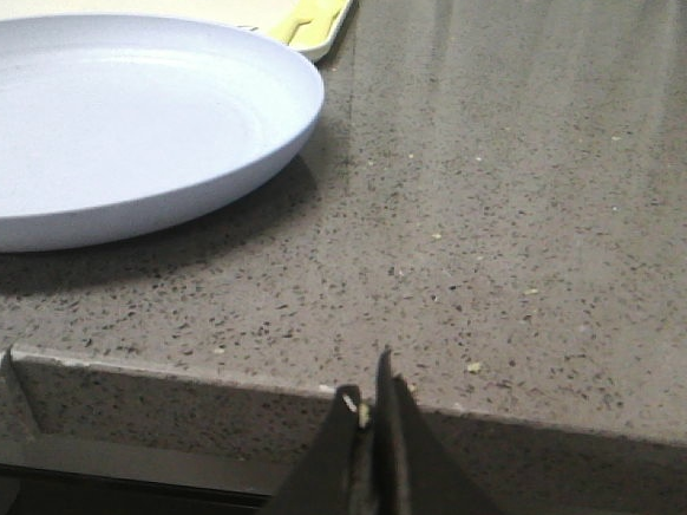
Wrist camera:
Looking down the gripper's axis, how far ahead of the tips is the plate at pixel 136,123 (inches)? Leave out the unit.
8.1
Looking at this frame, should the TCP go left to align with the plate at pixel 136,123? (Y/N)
Y.
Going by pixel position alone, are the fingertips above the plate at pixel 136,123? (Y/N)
N.
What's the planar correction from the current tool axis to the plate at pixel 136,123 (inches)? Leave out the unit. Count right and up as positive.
(-4.7, 1.4)
